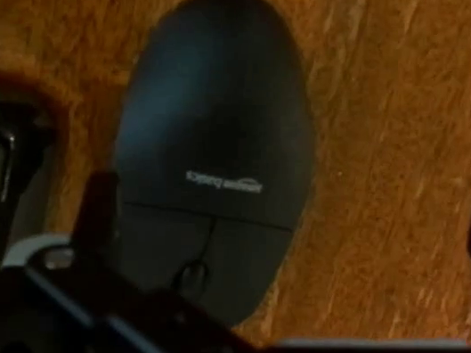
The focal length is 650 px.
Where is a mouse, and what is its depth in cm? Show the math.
Position in the image: (212, 156)
Edges: (118, 133), (312, 172)
Apparent size = √((312 - 118)² + (172 - 133)²) = 198 px
Real size ≈ 5.9 cm
Distance = focal length × real size / apparent size = 650 × 5.9 / 198 = 19.4 cm
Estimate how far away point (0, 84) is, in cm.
18.9
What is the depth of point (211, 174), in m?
0.180
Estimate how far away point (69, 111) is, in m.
0.197
